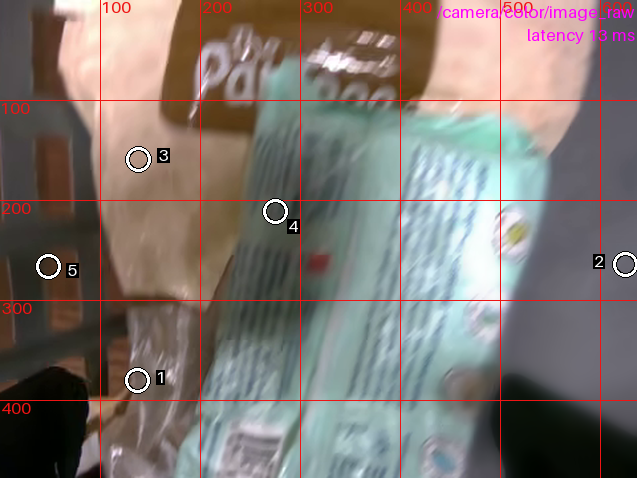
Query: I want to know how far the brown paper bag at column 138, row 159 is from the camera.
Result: Maybe 12.0 cm.
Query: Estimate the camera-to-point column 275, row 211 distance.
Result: 10.2 cm.
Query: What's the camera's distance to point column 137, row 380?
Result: It's 12.0 cm away.
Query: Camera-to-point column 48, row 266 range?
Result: Roughly 12.6 cm.
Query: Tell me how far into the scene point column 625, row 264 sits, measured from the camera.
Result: The depth is 13.7 cm.
